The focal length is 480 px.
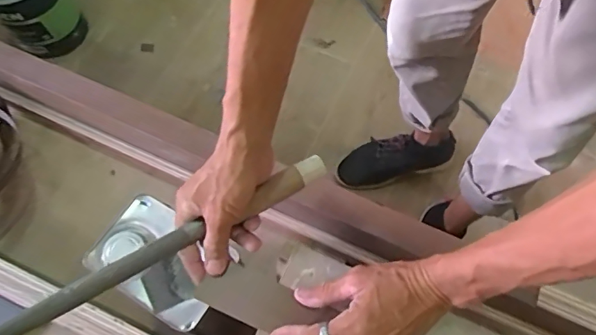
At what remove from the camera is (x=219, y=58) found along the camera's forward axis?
3.898 ft

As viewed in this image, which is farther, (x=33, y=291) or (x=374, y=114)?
(x=374, y=114)

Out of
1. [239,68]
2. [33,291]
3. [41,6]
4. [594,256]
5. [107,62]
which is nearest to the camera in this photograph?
[594,256]

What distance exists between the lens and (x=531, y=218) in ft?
1.10

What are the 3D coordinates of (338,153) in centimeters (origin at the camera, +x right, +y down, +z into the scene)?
(9.3, -3.3, 109.4)

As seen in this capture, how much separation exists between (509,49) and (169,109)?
0.84 metres

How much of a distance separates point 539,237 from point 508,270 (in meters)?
0.04

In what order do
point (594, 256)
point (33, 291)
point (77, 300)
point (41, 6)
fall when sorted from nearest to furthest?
1. point (594, 256)
2. point (77, 300)
3. point (33, 291)
4. point (41, 6)

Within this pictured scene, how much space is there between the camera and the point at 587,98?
51.3cm

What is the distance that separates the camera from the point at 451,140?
1.01m

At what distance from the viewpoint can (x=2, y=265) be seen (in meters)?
0.66

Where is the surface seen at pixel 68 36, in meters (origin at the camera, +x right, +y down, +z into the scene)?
(-0.540, -0.313, 1.174)

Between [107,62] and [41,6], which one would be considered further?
[107,62]

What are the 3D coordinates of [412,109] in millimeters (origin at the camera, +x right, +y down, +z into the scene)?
(204, -103, 837)

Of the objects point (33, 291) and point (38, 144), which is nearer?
point (33, 291)

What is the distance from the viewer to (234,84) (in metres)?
0.39

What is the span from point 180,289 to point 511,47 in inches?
38.54

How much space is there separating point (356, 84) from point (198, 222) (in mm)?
795

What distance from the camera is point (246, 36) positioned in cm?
36.9

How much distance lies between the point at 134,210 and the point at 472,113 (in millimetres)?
848

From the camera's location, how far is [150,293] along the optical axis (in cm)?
54.7

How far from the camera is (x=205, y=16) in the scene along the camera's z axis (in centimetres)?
123.8

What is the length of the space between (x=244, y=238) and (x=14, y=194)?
0.59 metres
